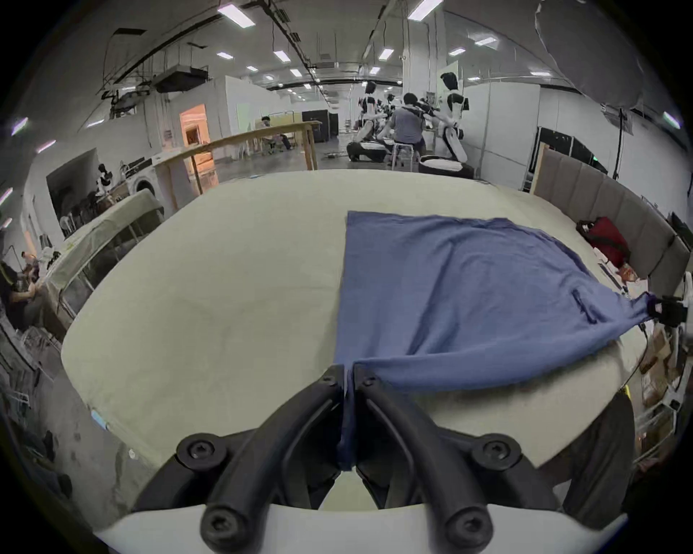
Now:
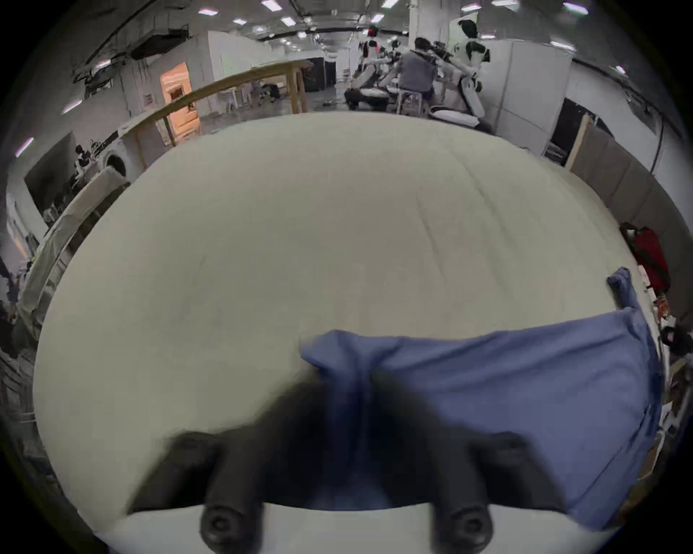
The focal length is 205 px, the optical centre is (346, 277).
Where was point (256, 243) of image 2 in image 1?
[321, 231]
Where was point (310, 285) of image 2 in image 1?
[347, 241]
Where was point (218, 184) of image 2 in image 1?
[285, 210]
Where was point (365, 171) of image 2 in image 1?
[366, 207]
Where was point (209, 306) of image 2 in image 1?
[304, 248]
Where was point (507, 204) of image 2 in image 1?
[444, 216]
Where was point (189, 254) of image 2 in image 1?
[284, 235]
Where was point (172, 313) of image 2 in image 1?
[282, 252]
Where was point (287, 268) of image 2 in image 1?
[337, 237]
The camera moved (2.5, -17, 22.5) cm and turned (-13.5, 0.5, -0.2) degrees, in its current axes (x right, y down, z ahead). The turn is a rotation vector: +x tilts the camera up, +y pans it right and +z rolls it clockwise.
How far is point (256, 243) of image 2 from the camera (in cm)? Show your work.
Same point in image 1: (321, 231)
Lens distortion: too large to triangulate
Depth ≈ 17.9 cm
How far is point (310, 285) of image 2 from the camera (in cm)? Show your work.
Same point in image 1: (347, 241)
Lens distortion: small
With the camera's turn undone = (347, 241) rotated by (13.5, -0.5, 0.2) degrees = (345, 188)
Parallax in y = 188 - 285 = -97 px
Pixels from centre = 188 - 277 = -89 px
Depth = (focal length × move down - pixels from centre × move ahead) / parallax = (205 × (-17) - (-89) × 22.5) / (-97) = (-3485 - (-2002.5)) / (-97) = -1482.5 / (-97) = 15.3 cm
